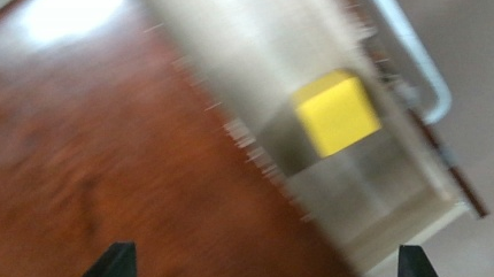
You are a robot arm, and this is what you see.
Q1. which direction should the robot hand go, and how much, to face the tray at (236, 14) straight on
Give it in cm.
A1. 5.6 left / 11.2 up

Q2. how far do the fingers have to go forward to get to the tray
Give it in cm. Number only.
A2. 33.3

Q3. The block, relative to the gripper: left side or right side?
A3. right

Q4. Vertically, in the tool's frame, how far is it from the tool tip's line to the block? Give it in cm.
A4. 1.9 up

Q5. Report the depth value at the block. Give it in cm. Number only.
A5. 38.6

